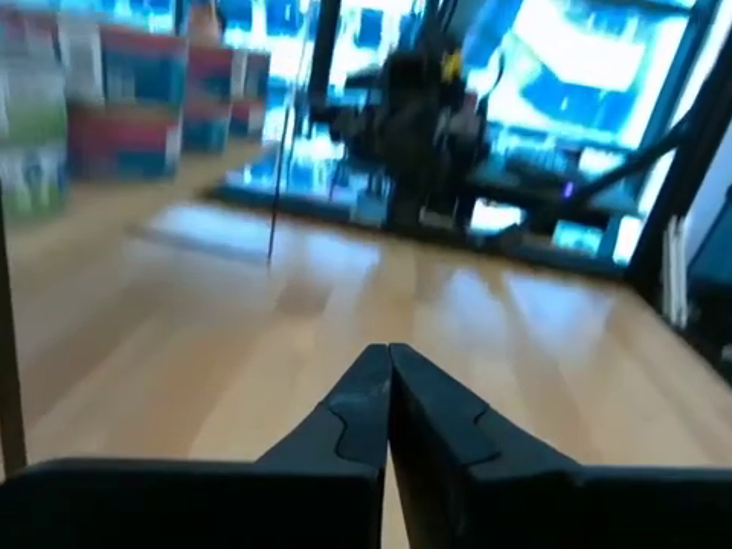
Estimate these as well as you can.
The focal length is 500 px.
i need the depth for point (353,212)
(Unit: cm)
Point (353,212) sits about 73.5 cm away.
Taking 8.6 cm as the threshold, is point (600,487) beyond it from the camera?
No
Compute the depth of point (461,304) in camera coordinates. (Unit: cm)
About 55.7 cm.
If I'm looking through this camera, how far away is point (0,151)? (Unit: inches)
Around 7.0 in.
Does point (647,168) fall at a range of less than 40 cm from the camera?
No
